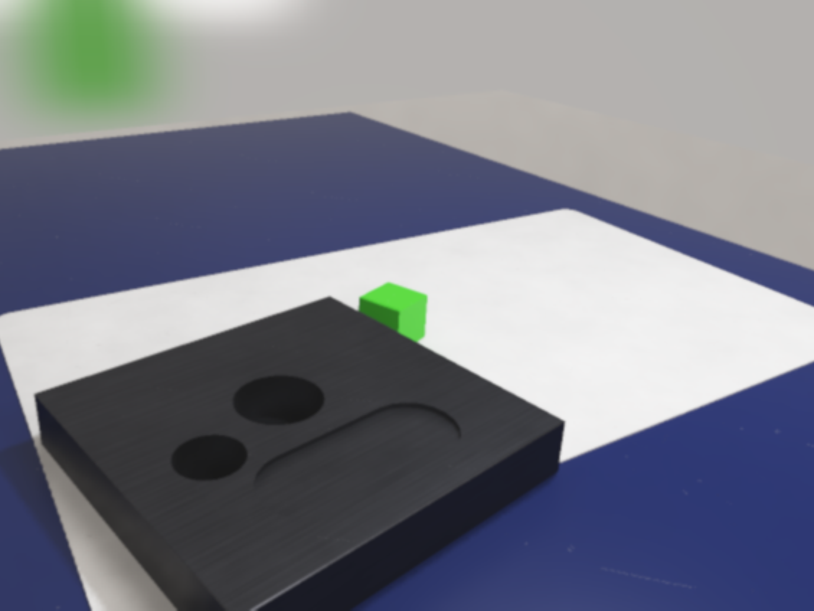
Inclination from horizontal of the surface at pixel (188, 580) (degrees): 89
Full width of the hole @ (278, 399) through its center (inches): 2.0
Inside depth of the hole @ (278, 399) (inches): 1.0
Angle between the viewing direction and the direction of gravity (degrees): 65
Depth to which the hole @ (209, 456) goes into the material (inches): 0.9
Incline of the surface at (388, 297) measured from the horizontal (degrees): 1
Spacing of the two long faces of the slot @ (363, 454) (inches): 2.0
